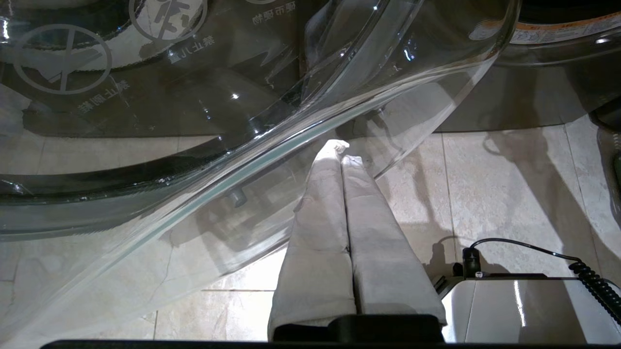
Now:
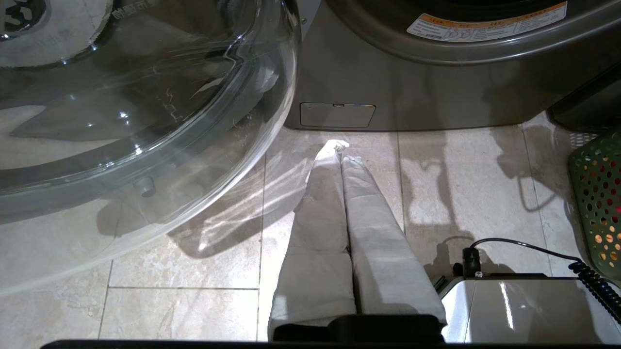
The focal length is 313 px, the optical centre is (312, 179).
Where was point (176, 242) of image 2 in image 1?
[227, 243]
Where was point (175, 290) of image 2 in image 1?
[228, 292]
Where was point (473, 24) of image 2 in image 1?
[545, 26]
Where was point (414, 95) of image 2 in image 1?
[469, 96]
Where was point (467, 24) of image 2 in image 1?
[539, 26]
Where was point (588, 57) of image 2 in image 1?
out of view
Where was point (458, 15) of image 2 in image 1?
[533, 17]
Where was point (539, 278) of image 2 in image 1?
on the gripper
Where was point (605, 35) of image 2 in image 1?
out of view
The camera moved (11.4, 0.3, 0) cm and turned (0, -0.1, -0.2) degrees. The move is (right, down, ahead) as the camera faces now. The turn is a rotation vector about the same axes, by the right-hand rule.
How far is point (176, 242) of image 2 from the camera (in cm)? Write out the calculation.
In image 1: (227, 243)
Lens distortion: small
Without the rotation = (227, 243) rotated by (0, 0.1, 0.2) degrees = (227, 243)
Parallax in x = 227 − 176 = 51 px
Pixels from centre = 227 − 312 = -85 px
Depth = (focal length × move right − pixels from centre × move ahead) / parallax = (313 × 11.4 − (-85) × 0) / 51 = (3568.2 − 0) / 51 = 3568.2 / 51 = 70.0 cm
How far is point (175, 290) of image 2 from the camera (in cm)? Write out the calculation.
In image 1: (228, 292)
Lens distortion: small
Without the rotation = (228, 292) rotated by (0, 0.1, 0.2) degrees = (228, 292)
Parallax in x = 228 − 175 = 53 px
Pixels from centre = 228 − 312 = -84 px
Depth = (focal length × move right − pixels from centre × move ahead) / parallax = (313 × 11.4 − (-84) × 0) / 53 = (3568.2 − 0) / 53 = 3568.2 / 53 = 67.3 cm
